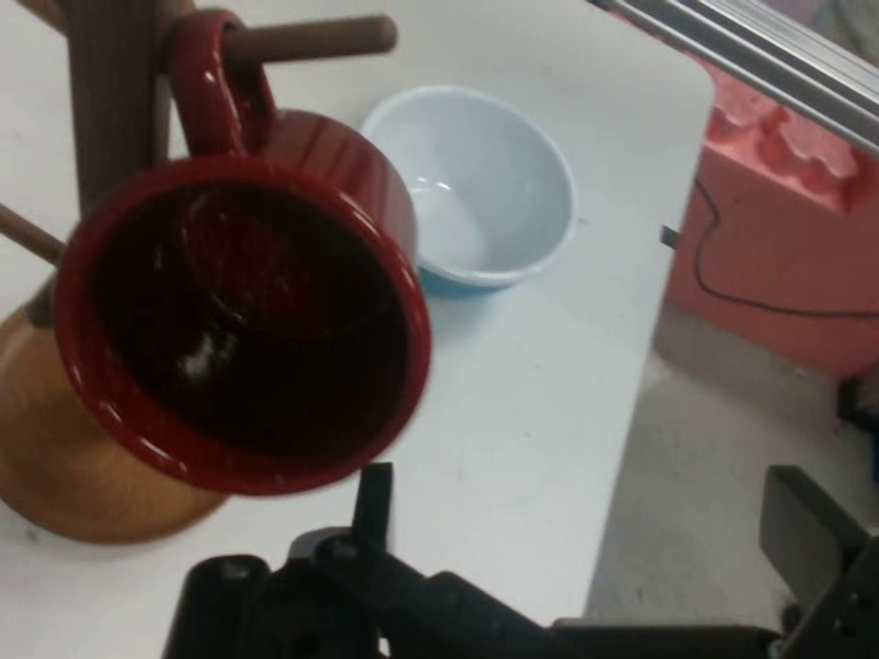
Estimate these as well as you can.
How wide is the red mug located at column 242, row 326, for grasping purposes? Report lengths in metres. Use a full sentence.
The breadth of the red mug located at column 242, row 326 is about 0.09 m.
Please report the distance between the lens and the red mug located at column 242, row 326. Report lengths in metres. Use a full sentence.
The red mug located at column 242, row 326 has a depth from the camera of 0.31 m.
